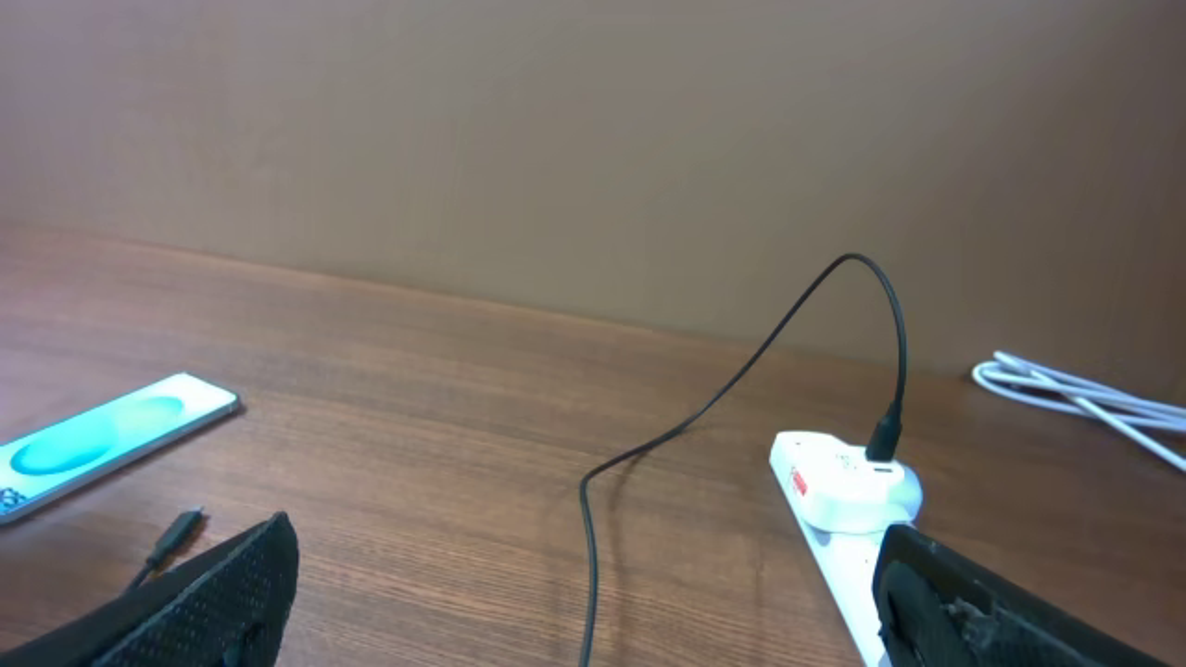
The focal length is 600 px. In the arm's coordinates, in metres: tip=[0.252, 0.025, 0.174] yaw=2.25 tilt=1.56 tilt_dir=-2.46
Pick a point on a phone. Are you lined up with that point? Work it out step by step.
Phone: at (56, 460)
Where the gripper would land if it went straight down: below the image
Offset right in the image ≈ -0.294 m
Offset up in the image ≈ 0.210 m
Image right, in the arm's axes = (cos(yaw), sin(yaw)) = (cos(2.25), sin(2.25)) = (-0.628, 0.778)
Image up, in the arm's axes = (-sin(yaw), cos(yaw)) = (-0.778, -0.628)
Move = offset right · image right + offset up · image up = -0.294 · (-0.628, 0.778) + 0.210 · (-0.778, -0.628) = (0.021, -0.361) m
Goal = tip + move = (0.252, 0.025) + (0.021, -0.361) = (0.273, -0.336) m
Distance to move = √(0.021² + (-0.361)²) = 0.362 m
Lined up (within 0.02 m)? 0.362 ≥ 0.02, so no
